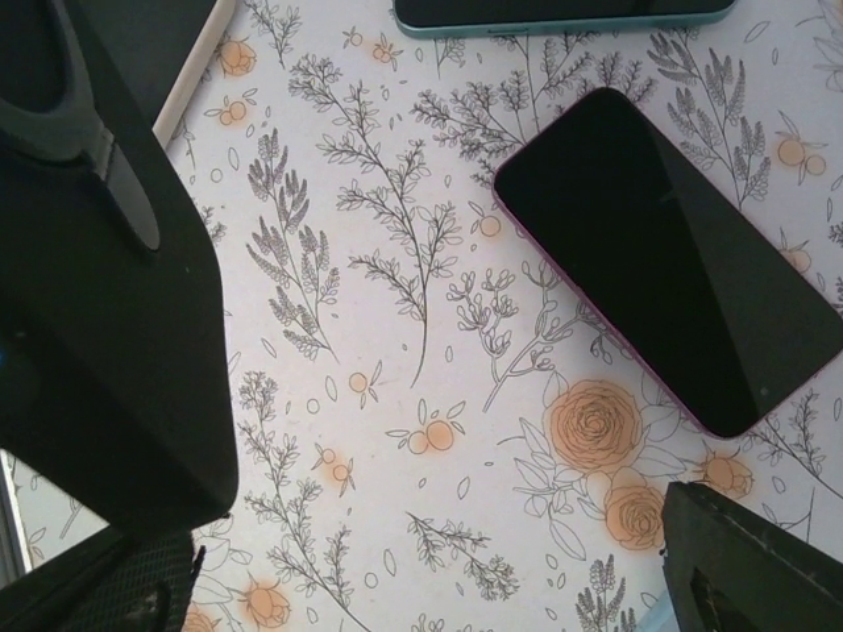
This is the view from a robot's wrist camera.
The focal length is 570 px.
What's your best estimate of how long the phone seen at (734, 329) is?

5.7 in

